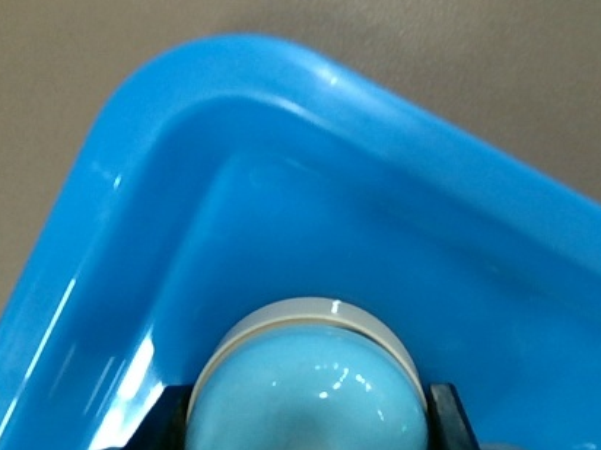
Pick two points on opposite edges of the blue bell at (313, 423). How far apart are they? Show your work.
True size ≈ 5.5 cm
Endpoints: (185, 423), (426, 423)
Size in the image = 426 - 185 = 241 px
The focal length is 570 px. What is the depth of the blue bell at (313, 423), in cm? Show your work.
Depth = focal length * true size / size in the image = 570 * 5.5 / 241 = 13.0 cm
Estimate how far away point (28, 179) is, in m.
0.156
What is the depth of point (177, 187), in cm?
13.6
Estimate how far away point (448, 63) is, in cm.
15.1
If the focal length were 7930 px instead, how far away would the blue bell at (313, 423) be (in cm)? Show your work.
Depth = focal length * true size / size in the image = 7930 * 5.5 / 241 = 181.0 cm
